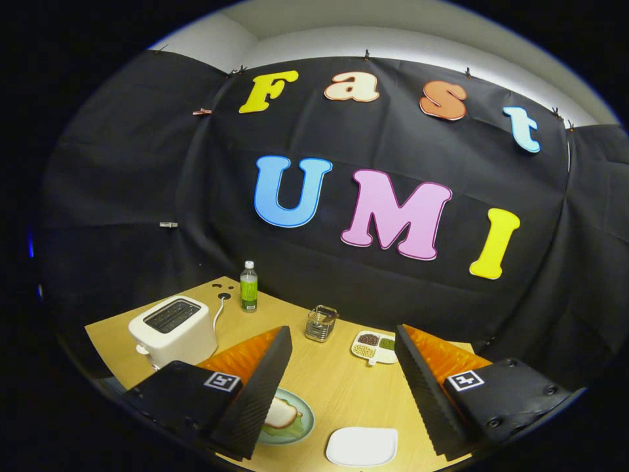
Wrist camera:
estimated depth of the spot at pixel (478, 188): 58.8 centimetres
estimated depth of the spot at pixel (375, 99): 68.5 centimetres
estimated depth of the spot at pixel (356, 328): 69.2 centimetres
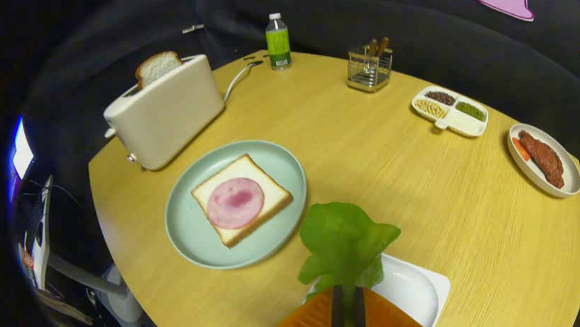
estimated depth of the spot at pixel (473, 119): 34.2 centimetres
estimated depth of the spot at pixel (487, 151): 30.2 centimetres
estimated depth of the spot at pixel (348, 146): 37.4 centimetres
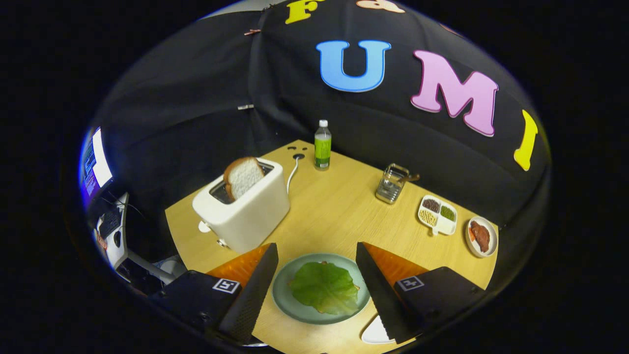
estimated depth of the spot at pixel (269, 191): 31.8 centimetres
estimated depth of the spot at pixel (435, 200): 45.6 centimetres
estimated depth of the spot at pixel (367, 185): 56.3 centimetres
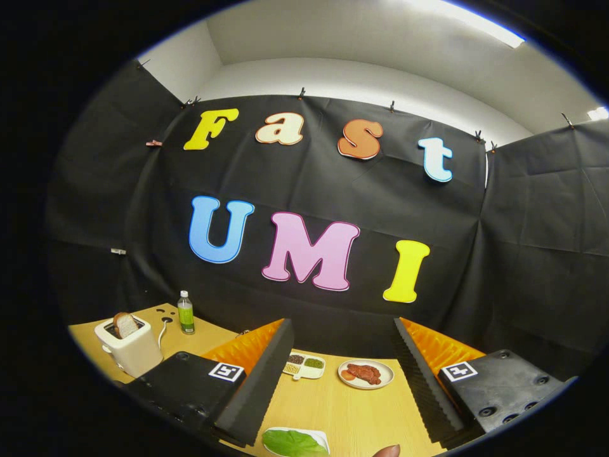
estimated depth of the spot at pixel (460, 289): 70.3 centimetres
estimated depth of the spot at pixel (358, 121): 88.7 centimetres
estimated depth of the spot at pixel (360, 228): 80.9 centimetres
